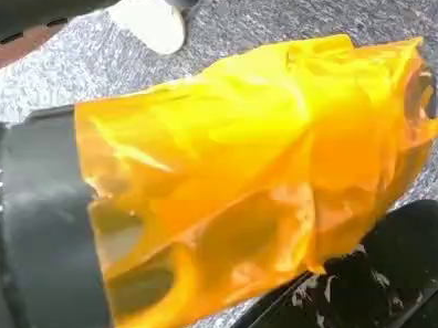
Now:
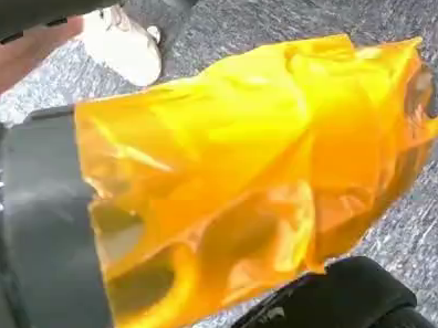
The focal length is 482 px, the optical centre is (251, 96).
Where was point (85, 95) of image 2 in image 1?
[108, 63]
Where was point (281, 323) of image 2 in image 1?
[359, 260]
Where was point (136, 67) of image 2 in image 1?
[159, 36]
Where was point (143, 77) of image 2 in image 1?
[166, 46]
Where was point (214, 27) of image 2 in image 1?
out of view
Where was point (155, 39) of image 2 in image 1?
[179, 7]
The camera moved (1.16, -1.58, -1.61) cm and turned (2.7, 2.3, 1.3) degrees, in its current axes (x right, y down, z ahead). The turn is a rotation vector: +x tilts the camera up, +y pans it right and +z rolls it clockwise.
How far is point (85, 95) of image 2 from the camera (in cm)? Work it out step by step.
Match in image 1: (108, 63)
Lens distortion: small
Corrected for the turn = (108, 63) rotated by (-2.7, -2.3, -1.3) degrees = (87, 89)
Shift in y = 89 − 95 = -6 px, too small to triangulate
Depth ≈ 124.6 cm
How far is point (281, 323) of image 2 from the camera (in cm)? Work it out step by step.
Match in image 1: (359, 260)
Lens distortion: small
Corrected for the turn = (359, 260) rotated by (-2.7, -2.3, -1.3) degrees = (344, 282)
Shift in x = 344 − 281 = 63 px
Pixels from centre = 344 − 251 = 93 px
Depth = (focal length × move right − pixels from centre × move ahead) / shift = (482 × 1.16 − 93 × (-1.61)) / 63 = (559.12 − (-149.73)) / 63 = 708.85 / 63 = 11.3 cm
